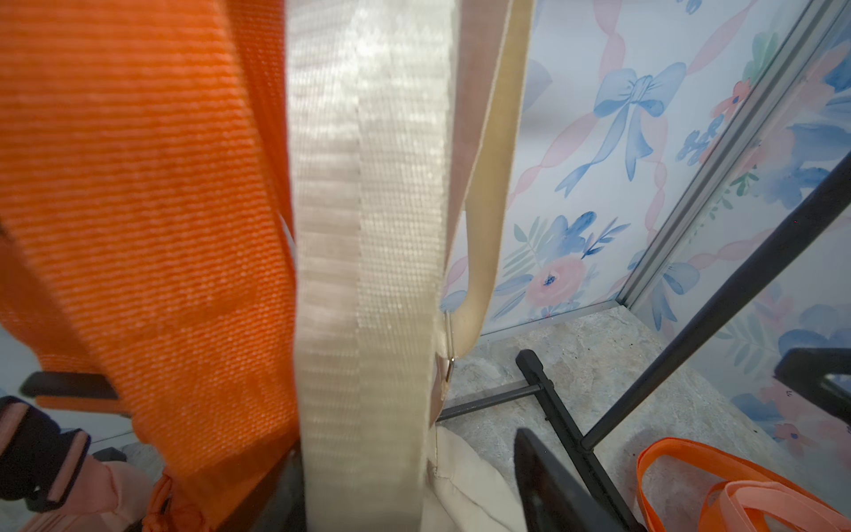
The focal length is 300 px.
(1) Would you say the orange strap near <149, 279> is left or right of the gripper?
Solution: Left
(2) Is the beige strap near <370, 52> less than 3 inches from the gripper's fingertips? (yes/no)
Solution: No
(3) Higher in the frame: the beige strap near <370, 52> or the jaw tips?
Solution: The beige strap near <370, 52>
